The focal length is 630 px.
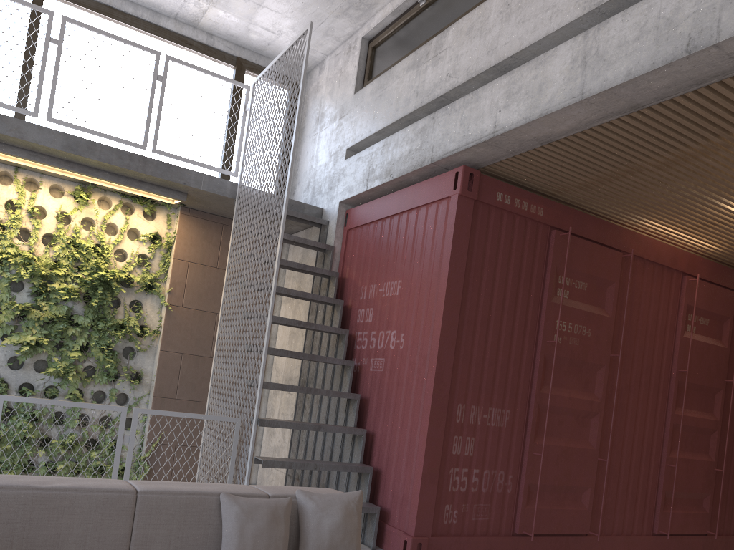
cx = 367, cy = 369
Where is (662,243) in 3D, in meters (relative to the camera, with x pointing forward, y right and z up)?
(6.15, 2.89, 1.23)

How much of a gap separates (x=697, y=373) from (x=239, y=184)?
5016 mm

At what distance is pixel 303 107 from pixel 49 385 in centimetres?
436

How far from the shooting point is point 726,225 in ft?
18.5

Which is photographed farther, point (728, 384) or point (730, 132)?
point (728, 384)

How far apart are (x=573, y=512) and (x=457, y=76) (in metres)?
3.81

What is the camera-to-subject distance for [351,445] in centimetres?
556

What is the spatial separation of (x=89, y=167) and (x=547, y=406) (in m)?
4.70

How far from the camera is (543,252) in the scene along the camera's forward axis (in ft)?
17.7

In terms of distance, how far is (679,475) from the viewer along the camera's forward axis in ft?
21.0

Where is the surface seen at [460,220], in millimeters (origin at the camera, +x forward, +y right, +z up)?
(4887, 727, 1157)

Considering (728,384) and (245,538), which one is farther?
(728,384)

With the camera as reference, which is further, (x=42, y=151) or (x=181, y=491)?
(x=42, y=151)

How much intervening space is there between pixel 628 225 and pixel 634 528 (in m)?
2.93

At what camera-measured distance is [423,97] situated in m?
5.31

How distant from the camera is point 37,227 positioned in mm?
6249

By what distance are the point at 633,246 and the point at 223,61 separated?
4943mm

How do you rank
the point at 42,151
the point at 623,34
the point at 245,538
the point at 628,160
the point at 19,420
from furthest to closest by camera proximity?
1. the point at 19,420
2. the point at 42,151
3. the point at 628,160
4. the point at 623,34
5. the point at 245,538

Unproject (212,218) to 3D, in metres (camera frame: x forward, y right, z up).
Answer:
(6.98, -1.72, 1.69)

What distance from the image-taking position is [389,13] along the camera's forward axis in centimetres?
606

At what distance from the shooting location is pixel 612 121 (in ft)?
13.0

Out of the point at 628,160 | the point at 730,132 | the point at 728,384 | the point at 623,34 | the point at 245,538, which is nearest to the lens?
the point at 245,538

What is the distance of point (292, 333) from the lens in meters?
7.06
